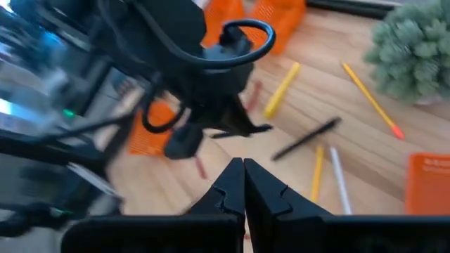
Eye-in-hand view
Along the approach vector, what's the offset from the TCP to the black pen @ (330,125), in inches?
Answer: approximately 11.2 in
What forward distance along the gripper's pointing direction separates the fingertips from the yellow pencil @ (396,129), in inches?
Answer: approximately 9.0 in
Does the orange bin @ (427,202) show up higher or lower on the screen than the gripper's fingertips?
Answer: lower
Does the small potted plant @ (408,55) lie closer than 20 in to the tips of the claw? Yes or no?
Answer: yes
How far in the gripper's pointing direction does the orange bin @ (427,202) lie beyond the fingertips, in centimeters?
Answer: approximately 15.1 cm
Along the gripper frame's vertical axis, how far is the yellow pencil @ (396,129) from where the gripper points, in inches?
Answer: 2.7 in down
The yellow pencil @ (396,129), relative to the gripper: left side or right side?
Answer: right
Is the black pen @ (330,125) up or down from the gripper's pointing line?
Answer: down
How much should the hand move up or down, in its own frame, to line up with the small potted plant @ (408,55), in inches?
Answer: 1.7 in up
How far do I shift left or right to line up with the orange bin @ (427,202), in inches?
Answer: 10.2 in to the right
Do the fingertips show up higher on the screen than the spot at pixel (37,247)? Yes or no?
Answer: yes
